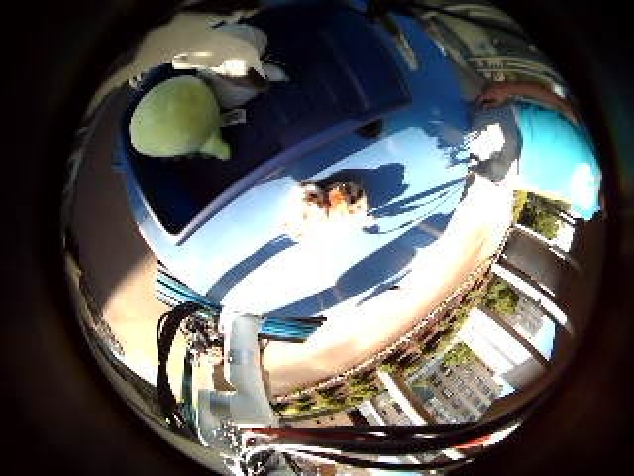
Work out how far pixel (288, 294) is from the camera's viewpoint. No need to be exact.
~14 in
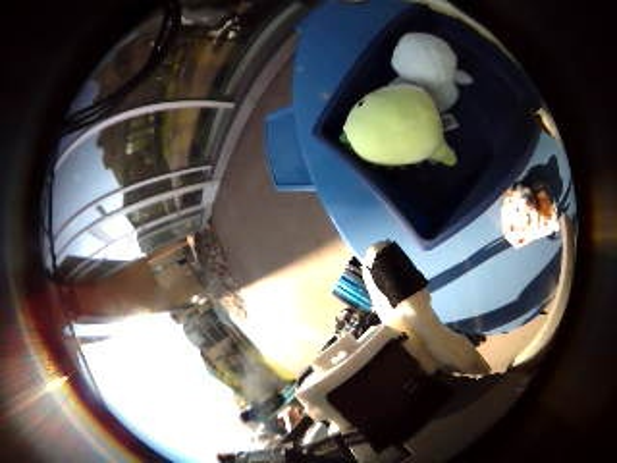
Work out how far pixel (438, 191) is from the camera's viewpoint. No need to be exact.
~7 in
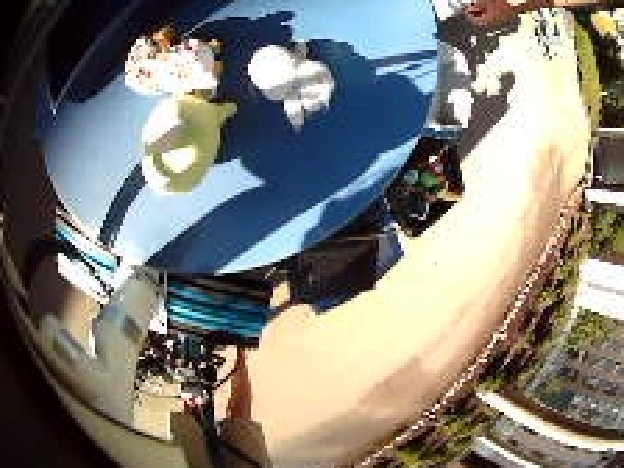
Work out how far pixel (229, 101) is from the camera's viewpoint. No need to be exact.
~12 in
